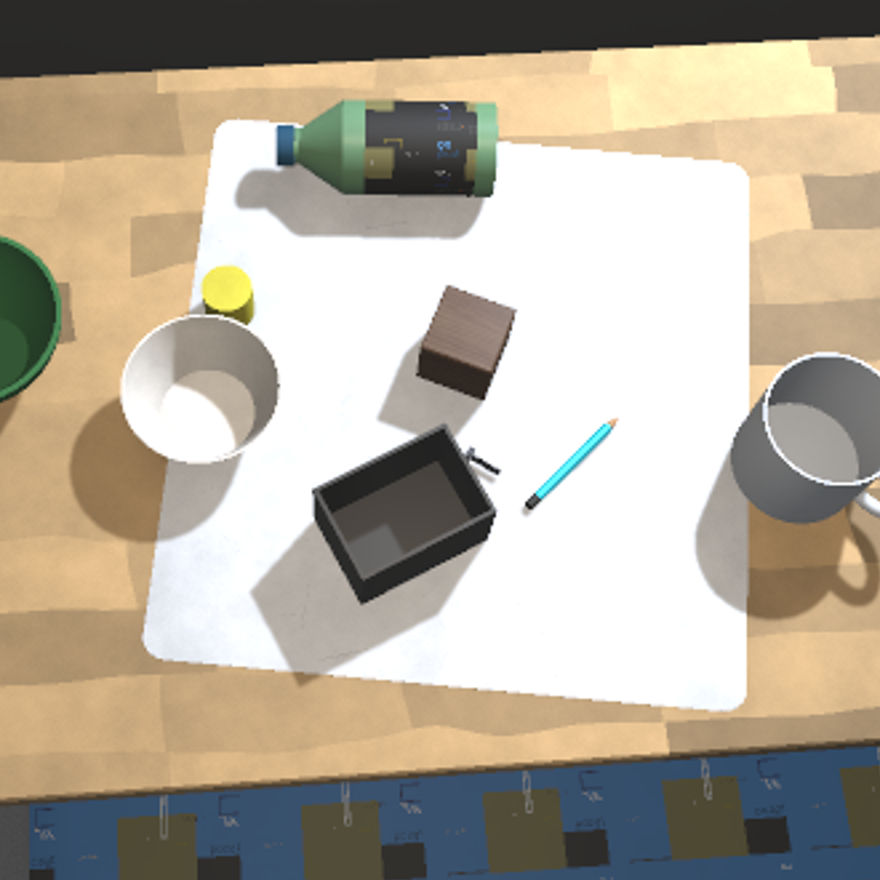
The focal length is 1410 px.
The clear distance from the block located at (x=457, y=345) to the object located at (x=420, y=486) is 51 mm.
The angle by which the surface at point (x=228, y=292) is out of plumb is 89°.
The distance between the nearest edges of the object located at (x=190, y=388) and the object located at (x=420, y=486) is 54 mm.
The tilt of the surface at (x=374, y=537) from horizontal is 0°.
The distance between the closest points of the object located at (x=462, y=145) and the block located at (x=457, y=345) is 85 mm.
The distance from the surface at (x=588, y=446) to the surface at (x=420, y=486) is 123 mm.
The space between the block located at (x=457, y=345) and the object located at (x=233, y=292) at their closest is 128 mm.
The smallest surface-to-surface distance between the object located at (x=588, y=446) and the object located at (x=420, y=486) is 35 mm.
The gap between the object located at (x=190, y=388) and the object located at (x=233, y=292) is 18 mm.
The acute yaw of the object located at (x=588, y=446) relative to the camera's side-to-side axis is 46°.
